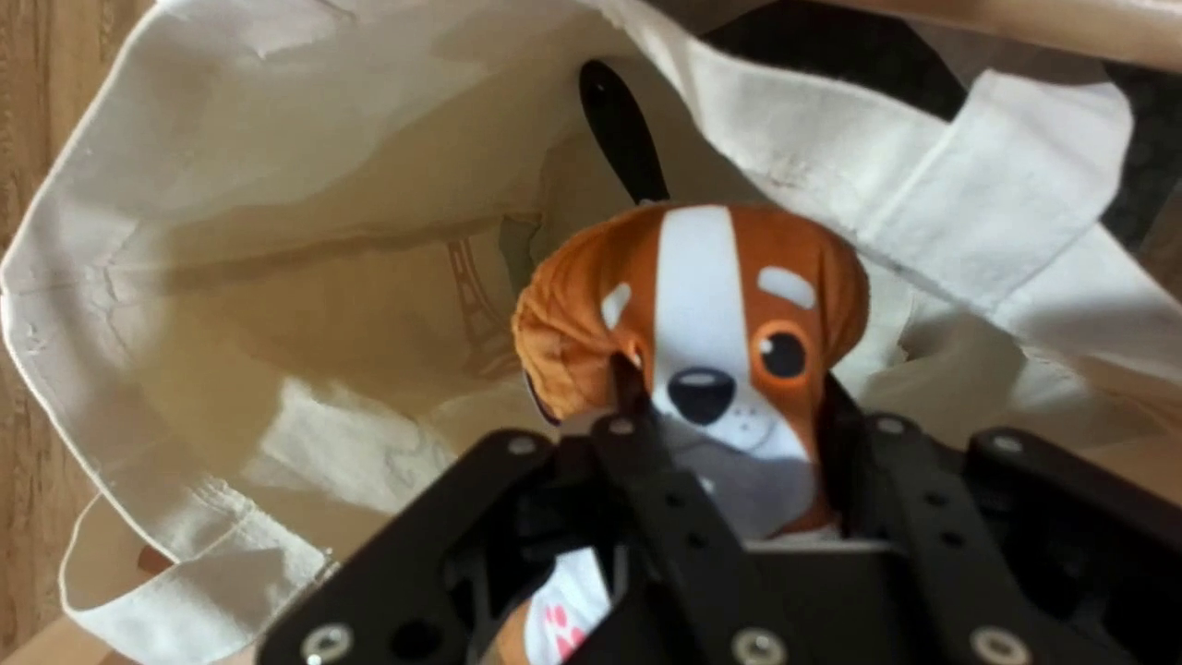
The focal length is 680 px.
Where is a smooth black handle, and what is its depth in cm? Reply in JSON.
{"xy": [622, 135], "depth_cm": 34.8}
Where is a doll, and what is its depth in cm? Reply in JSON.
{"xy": [702, 306], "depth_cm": 14.6}
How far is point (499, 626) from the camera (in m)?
0.110
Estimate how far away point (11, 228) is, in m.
1.233
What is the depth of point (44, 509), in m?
1.400
